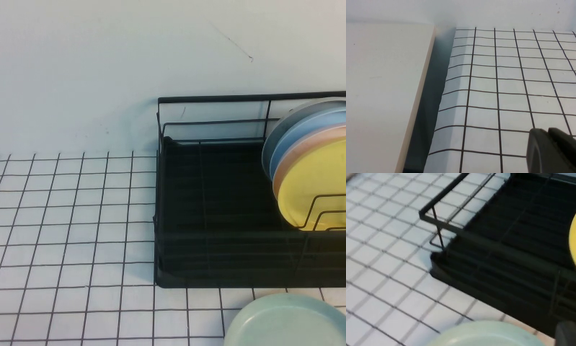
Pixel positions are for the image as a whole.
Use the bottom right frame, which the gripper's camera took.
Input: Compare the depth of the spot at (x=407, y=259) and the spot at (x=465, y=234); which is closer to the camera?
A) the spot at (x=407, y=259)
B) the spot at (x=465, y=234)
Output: B) the spot at (x=465, y=234)
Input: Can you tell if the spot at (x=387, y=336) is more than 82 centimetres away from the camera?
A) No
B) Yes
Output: A) No
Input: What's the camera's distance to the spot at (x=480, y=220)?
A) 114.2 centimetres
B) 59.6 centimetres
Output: B) 59.6 centimetres
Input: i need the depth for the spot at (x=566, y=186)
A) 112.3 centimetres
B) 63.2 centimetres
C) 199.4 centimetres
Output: B) 63.2 centimetres
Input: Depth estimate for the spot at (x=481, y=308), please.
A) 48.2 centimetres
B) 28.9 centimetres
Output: A) 48.2 centimetres
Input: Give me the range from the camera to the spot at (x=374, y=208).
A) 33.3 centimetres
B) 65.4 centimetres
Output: B) 65.4 centimetres
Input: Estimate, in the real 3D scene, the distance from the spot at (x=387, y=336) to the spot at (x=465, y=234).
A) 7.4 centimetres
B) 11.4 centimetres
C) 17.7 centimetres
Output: C) 17.7 centimetres
